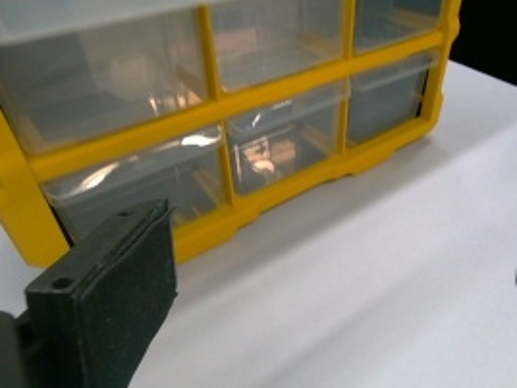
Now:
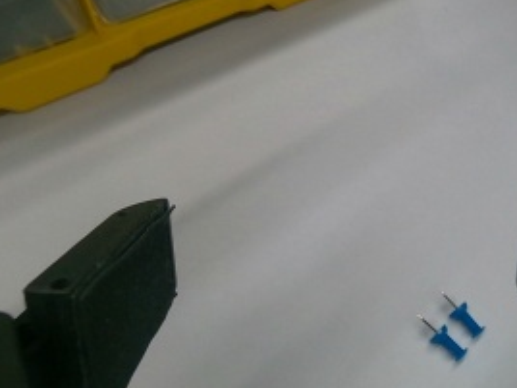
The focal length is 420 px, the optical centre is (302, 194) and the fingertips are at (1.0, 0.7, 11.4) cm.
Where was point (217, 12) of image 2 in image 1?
[311, 182]
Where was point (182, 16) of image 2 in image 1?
[288, 187]
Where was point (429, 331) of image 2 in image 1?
out of view
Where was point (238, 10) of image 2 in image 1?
[326, 178]
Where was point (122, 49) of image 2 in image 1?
[247, 215]
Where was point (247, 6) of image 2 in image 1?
[333, 175]
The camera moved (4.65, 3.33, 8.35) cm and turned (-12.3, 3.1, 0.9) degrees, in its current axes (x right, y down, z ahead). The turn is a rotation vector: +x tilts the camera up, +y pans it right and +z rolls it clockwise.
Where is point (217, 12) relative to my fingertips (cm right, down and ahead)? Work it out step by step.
Same point in image 1: (311, 182)
Lens distortion: small
Corrected for the turn = (311, 182) rotated by (12.3, -3.1, -0.9) degrees = (287, 90)
Shift in y = 90 - 12 = 78 px
Pixels from centre = 90 - 194 = -104 px
Depth = (focal length × move down - pixels from centre × move ahead) / shift = (420 × 3.33 - (-104) × 8.35) / 78 = (1398.6 - (-868.4)) / 78 = 2267 / 78 = 29.1 cm
Right of the camera = (x - centre x) × depth / focal length = (217 - 302) × 29.1 / 420 = -5.9 cm
Down from the camera = (y - centre y) × depth / focal length = (12 - 194) × 29.1 / 420 = -12.6 cm
From the fingertips = (right, down, depth) - fingertips = (-5.9, -12.6, 29.1) - (1.0, 0.7, 11.4) = (-6.9, -13.3, 17.7) cm
Between the fingers? no
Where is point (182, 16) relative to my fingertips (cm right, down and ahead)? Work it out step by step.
Same point in image 1: (288, 187)
Lens distortion: small
Corrected for the turn = (288, 187) rotated by (12.3, -3.1, -0.9) degrees = (264, 95)
Shift in x = 264 - 182 = 82 px
Pixels from centre = 264 - 302 = -38 px
Depth = (focal length × move right - pixels from centre × move ahead) / shift = (420 × 4.65 - (-38) × 8.35) / 82 = (1953 - (-317.3)) / 82 = 2270.3 / 82 = 27.7 cm
Right of the camera ≈ -8.0 cm
Down from the camera ≈ -11.9 cm
From the fingertips = (right, down, depth) - fingertips = (-8.0, -11.9, 27.7) - (1.0, 0.7, 11.4) = (-9.0, -12.6, 16.3) cm
Between the fingers? no
